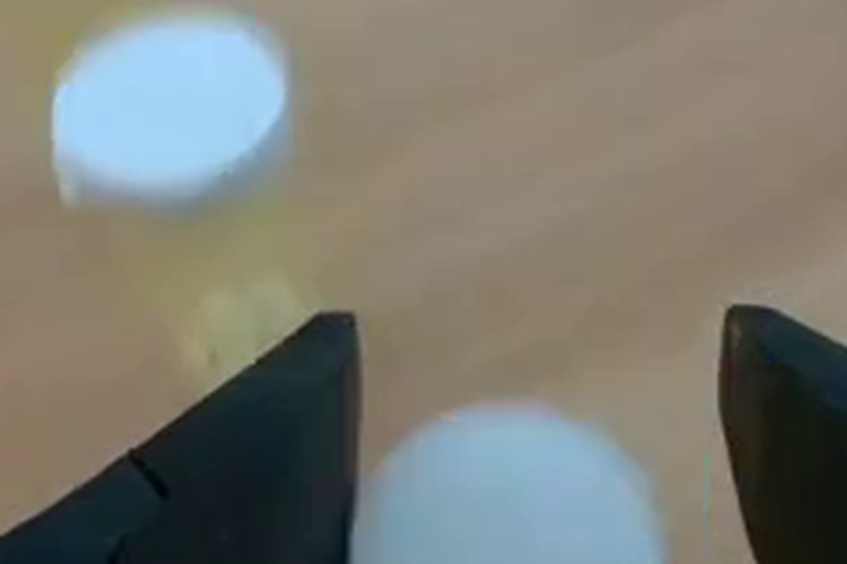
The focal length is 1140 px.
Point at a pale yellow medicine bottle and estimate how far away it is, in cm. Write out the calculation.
Position in the image: (169, 103)
Endpoints: (80, 209), (289, 185)
Apparent size = √((289 − 80)² + (209 − 185)²) = 210 px
Physical size ≈ 2.2 cm
Depth = focal length × physical size / apparent size = 1140 × 2.2 / 210 = 11.9 cm
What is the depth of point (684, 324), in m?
0.18
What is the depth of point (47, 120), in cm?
20.7
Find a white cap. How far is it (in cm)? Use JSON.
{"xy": [505, 516], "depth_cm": 9.2}
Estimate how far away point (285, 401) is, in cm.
8.4
